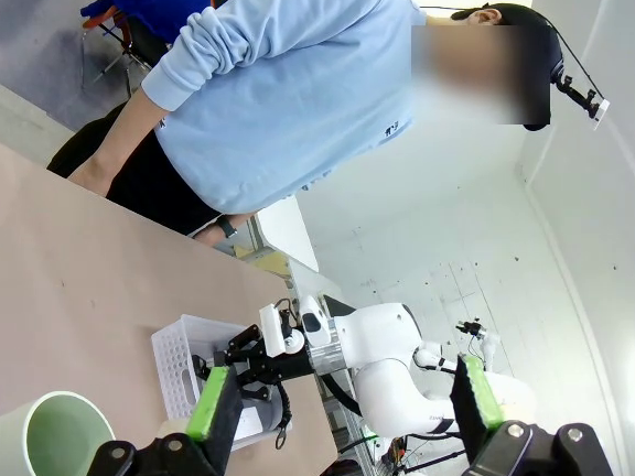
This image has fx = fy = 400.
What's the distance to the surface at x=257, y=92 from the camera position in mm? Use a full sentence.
Seen from the camera, the surface at x=257, y=92 lies at a depth of 643 mm.
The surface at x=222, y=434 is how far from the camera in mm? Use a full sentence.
The camera is separated from the surface at x=222, y=434 by 115 mm.
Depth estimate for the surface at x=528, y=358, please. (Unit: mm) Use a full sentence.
The distance between the lens and the surface at x=528, y=358 is 2686 mm.
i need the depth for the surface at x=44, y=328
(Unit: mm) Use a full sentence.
The z-distance from the camera to the surface at x=44, y=328 is 389 mm.
